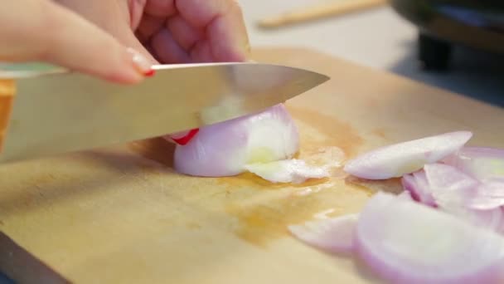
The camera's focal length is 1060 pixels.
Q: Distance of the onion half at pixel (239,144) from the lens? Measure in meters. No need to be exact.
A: about 0.44 m
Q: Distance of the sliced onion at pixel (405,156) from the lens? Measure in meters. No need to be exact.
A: about 0.43 m
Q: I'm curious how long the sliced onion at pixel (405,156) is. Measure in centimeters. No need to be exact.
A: about 5 cm
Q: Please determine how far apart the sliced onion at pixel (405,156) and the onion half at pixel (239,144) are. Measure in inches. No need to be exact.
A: about 3 in
